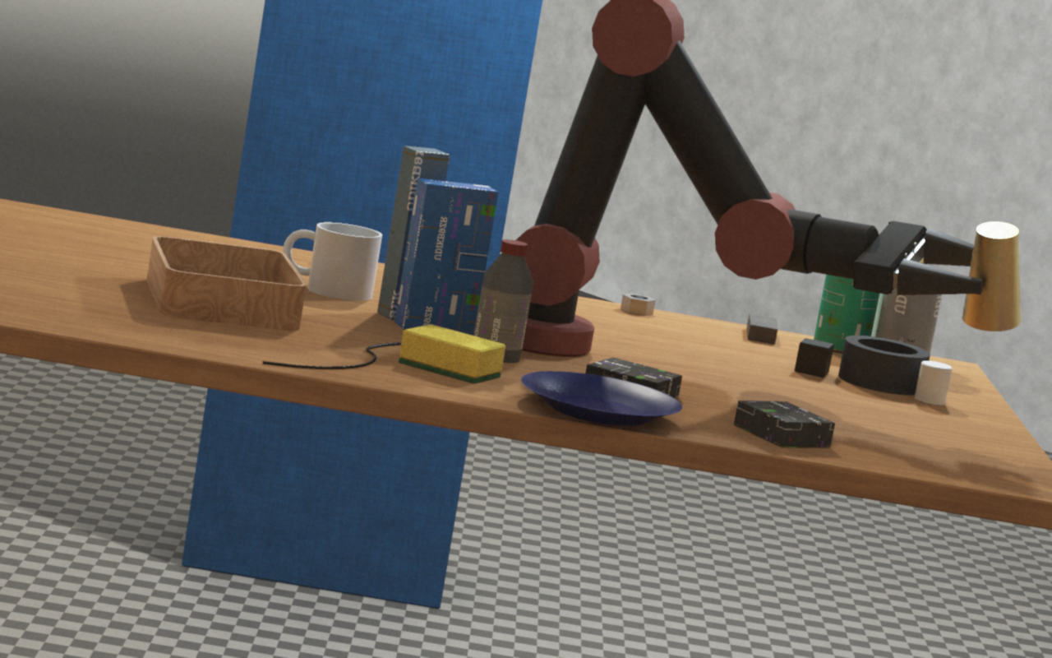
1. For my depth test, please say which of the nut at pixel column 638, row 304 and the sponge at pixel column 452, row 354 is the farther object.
the nut
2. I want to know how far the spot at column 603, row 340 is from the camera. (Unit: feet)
approx. 10.3 ft
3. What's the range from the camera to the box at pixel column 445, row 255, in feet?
approx. 9.9 ft
